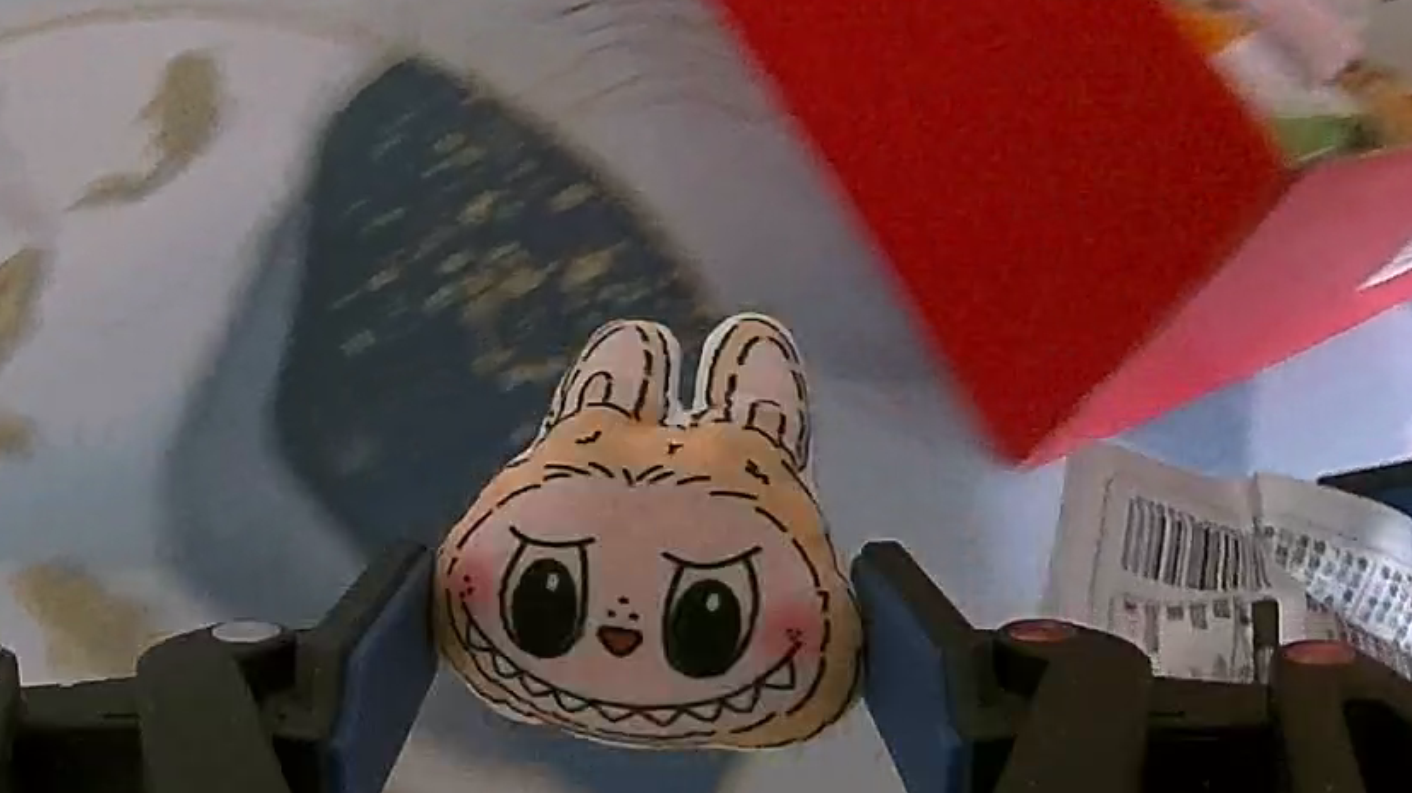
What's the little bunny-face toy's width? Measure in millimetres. 42
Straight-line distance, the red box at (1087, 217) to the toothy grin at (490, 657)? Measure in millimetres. 158
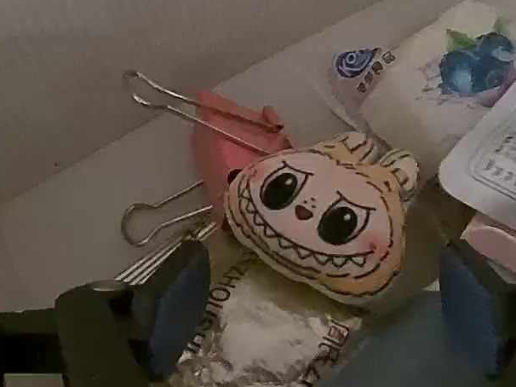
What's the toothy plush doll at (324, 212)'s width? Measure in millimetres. 49
